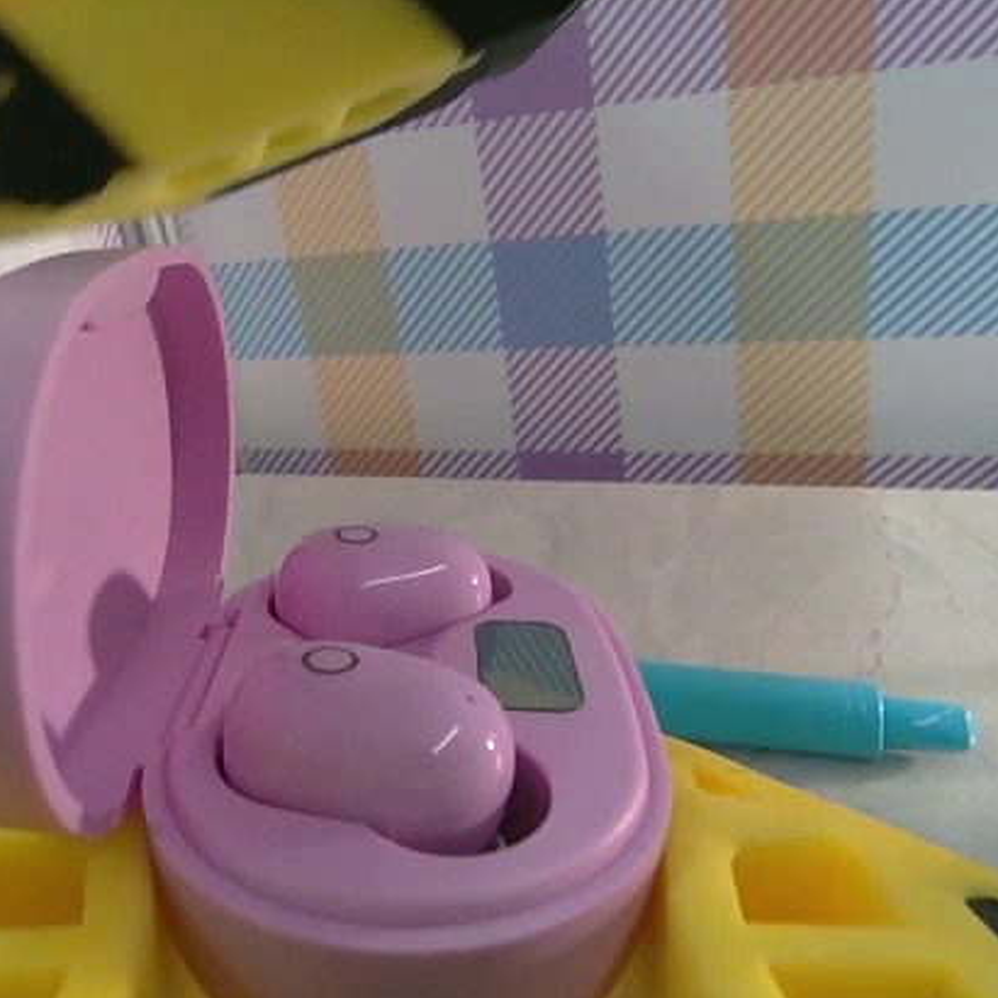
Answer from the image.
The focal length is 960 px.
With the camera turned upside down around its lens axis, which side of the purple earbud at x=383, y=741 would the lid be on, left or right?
Right.
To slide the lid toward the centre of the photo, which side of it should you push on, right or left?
Left.
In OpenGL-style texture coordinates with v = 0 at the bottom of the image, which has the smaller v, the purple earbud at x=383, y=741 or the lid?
The purple earbud.
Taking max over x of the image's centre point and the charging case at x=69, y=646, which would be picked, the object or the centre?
The centre.
